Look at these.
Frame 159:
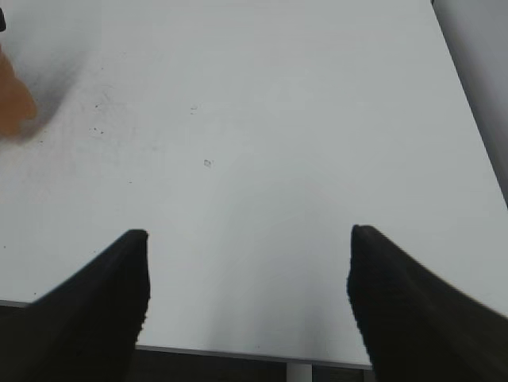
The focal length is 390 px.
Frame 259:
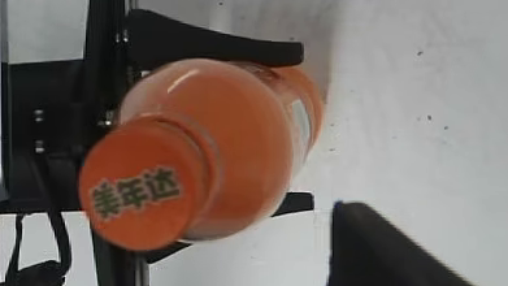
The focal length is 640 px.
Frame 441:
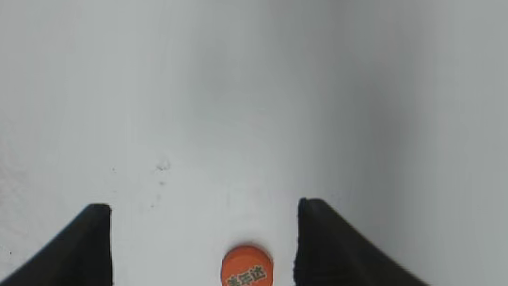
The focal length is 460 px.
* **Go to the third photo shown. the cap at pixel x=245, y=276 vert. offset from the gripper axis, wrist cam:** down: 10 centimeters
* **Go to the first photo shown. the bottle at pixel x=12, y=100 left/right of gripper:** left
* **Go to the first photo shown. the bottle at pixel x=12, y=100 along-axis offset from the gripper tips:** 28 centimeters
